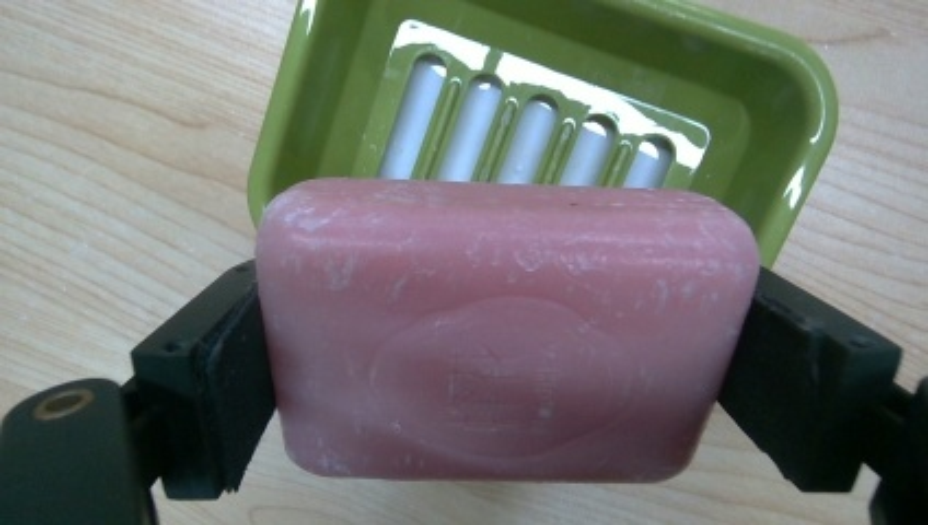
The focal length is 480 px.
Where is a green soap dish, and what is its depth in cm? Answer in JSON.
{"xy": [640, 92], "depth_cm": 12.5}
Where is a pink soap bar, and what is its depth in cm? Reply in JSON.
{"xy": [504, 320], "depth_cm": 6.8}
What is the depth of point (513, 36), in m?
0.127
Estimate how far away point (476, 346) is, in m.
0.070
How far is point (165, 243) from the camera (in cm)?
16.5
